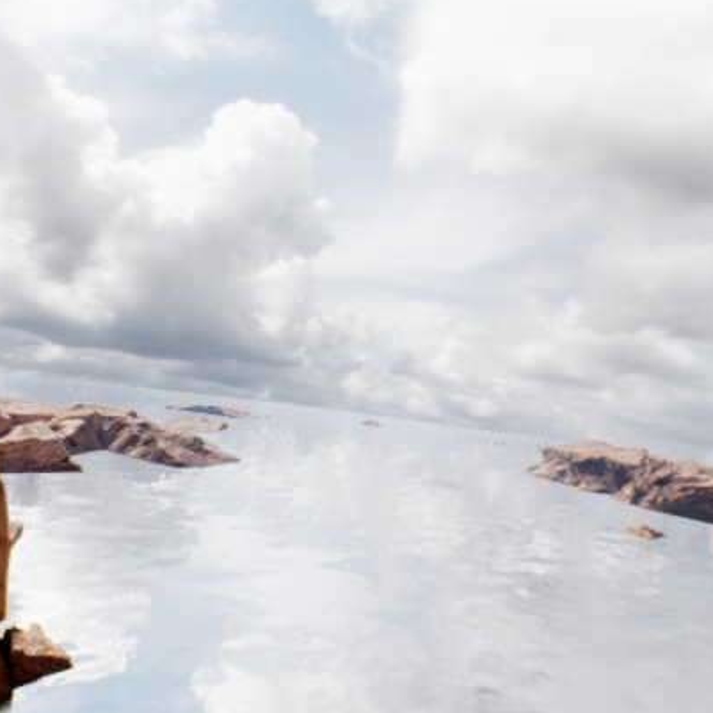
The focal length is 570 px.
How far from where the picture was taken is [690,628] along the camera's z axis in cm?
8174

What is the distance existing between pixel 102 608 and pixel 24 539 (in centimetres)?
2493

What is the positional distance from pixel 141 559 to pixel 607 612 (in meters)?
63.1

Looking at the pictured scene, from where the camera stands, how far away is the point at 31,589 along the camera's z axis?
196 feet

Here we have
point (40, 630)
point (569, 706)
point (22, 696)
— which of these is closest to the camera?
point (22, 696)

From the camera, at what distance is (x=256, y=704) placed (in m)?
46.5

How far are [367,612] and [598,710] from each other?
2463cm

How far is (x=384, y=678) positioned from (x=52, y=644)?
3031cm

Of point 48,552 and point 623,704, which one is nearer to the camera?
point 623,704

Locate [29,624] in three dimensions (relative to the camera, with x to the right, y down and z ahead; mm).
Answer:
(-31657, 25782, 52466)

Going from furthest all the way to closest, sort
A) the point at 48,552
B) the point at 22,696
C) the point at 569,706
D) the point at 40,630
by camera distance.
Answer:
1. the point at 48,552
2. the point at 569,706
3. the point at 40,630
4. the point at 22,696

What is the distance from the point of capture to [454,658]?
6099 centimetres

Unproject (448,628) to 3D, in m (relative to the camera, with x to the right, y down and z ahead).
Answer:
(9.96, 31.12, 68.45)

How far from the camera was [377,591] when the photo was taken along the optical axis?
3020 inches

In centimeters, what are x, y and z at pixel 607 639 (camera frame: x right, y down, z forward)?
(2901, 3347, 7321)

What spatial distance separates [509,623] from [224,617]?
3476 cm

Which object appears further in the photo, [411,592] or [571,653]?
[411,592]

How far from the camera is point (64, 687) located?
144ft

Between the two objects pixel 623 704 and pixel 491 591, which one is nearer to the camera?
pixel 623 704

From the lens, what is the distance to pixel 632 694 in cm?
6002

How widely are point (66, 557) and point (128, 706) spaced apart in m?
34.2

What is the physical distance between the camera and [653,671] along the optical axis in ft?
217

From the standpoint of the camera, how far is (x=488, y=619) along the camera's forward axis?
73.2 m
